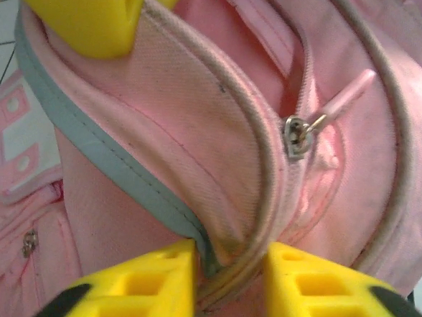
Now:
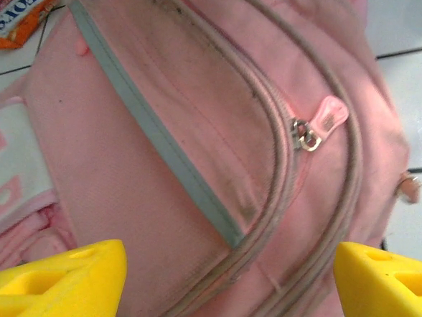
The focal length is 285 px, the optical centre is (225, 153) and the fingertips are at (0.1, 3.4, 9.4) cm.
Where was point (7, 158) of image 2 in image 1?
[30, 123]
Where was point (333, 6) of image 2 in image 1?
[402, 14]
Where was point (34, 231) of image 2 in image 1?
[47, 203]
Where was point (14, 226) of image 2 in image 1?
[30, 194]
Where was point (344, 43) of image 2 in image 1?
[406, 48]
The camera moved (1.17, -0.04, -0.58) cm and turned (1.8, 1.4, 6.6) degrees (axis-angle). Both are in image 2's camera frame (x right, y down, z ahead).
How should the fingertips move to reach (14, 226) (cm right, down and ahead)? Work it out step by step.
Match in image 1: (30, 194)
Lens distortion: small
With the camera's turn undone = (30, 194) rotated by (-1.8, -1.4, -6.6) degrees = (25, 227)
Shift in x = 25 − 14 = 11 px
Pixels from centre = 25 − 225 = -200 px
Depth = (focal length × move right − pixels from centre × move ahead) ÷ shift = (285 × 1.17 − (-200) × (-0.58)) ÷ 11 = (333.45 − 116) ÷ 11 = 217.45 ÷ 11 = 19.8 cm
Right of the camera ≈ -14.9 cm
Down from the camera ≈ 5.1 cm
From the fingertips = (right, down, depth) − fingertips = (-14.9, 5.1, 19.8) − (0.1, 3.4, 9.4) = (-15.0, 1.7, 10.4) cm
Would closing now pinch that exact spot? no
